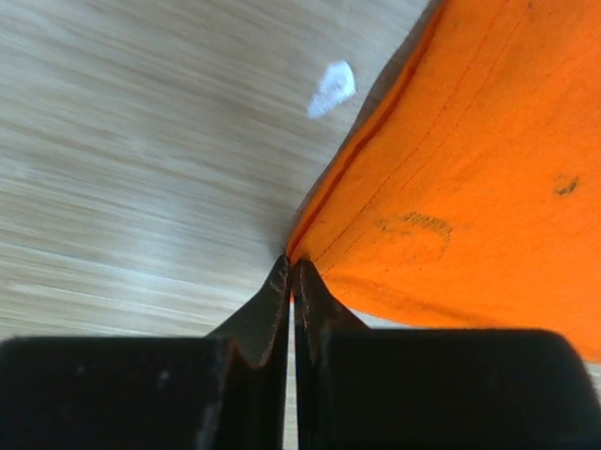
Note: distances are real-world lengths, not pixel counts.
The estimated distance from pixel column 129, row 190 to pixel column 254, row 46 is five centimetres.
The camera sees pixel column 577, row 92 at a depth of eleven centimetres.
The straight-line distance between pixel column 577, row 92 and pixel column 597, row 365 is nineteen centimetres.
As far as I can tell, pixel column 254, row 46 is ten centimetres from the camera.
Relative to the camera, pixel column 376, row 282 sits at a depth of sixteen centimetres.
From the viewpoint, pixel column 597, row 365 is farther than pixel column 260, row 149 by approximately eleven centimetres.
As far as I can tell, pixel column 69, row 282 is fourteen centimetres from the camera.
